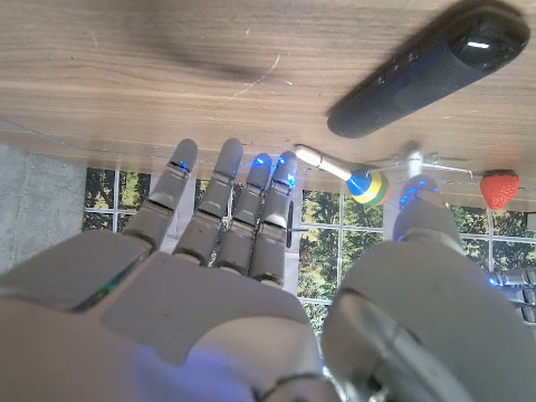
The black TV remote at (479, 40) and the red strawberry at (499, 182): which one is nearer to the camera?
I'd say the black TV remote.
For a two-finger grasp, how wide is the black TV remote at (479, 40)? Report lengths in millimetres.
Maybe 34 millimetres.
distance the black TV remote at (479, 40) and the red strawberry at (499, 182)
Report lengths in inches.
Looks like 12.2 inches.
